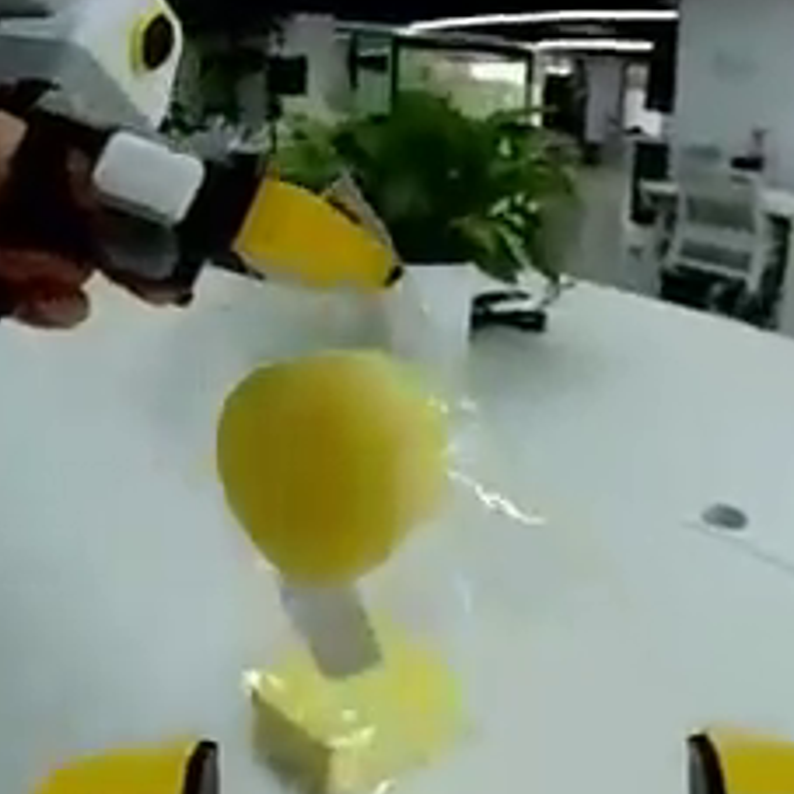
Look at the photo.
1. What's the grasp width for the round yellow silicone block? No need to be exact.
~79 mm
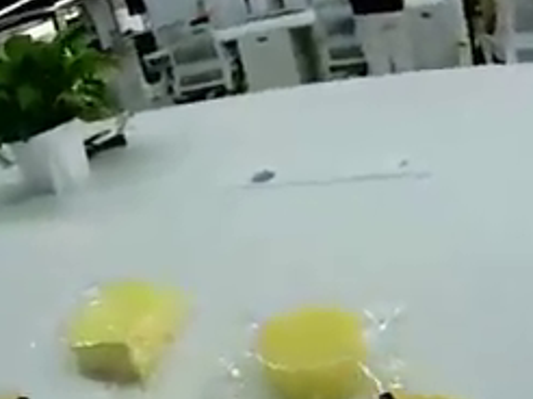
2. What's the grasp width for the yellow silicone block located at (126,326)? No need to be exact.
~91 mm
